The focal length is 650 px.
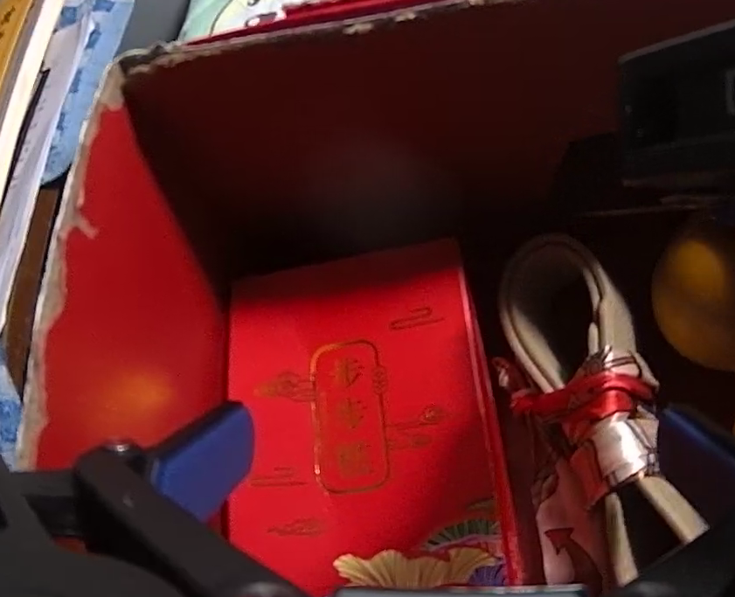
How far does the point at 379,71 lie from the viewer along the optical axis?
0.529ft

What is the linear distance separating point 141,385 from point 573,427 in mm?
120

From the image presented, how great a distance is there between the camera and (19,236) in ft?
1.101

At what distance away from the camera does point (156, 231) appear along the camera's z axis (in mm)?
178

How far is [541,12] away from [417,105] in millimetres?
44

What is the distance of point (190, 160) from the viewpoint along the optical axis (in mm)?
186

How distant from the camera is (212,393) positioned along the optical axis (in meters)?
0.201

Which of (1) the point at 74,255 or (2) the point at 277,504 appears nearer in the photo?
(1) the point at 74,255

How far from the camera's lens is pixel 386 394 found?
19.0 cm

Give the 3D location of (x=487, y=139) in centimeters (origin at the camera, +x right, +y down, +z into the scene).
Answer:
(3.5, -4.7, 18.5)

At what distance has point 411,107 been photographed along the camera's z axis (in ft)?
0.568

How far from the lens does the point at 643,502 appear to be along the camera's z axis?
0.158m

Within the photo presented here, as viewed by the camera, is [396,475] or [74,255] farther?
[396,475]

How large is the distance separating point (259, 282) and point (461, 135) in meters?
0.084

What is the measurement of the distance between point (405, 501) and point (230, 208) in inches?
4.26

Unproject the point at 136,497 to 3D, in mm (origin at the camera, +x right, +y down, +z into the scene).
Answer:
(-33, 28, 84)

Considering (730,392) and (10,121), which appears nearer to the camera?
(730,392)
